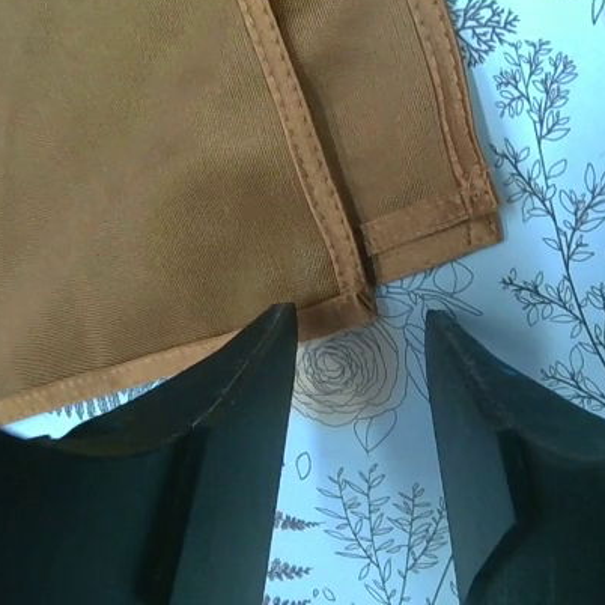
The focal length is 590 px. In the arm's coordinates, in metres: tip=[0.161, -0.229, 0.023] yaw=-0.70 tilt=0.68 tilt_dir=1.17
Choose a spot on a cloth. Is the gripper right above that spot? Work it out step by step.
Cloth: pixel (184, 100)
Spot straight below the gripper: (362, 316)
Error right in the image ≈ -0.047 m
Error up in the image ≈ 0.053 m
Image right, in the arm's axes = (cos(yaw), sin(yaw)) = (cos(-0.70), sin(-0.70)) = (0.765, -0.644)
Image up, in the arm's axes = (-sin(yaw), cos(yaw)) = (0.644, 0.765)
Move = error right × image right + error up × image up = -0.047 × (0.765, -0.644) + 0.053 × (0.644, 0.765) = (-0.002, 0.071) m
New position = tip + move = (0.161, -0.229) + (-0.002, 0.071) = (0.159, -0.158) m
Distance to move = √((-0.002)² + 0.071²) = 0.071 m
Lined up (within 0.02 m)? 0.071 ≥ 0.02, so no
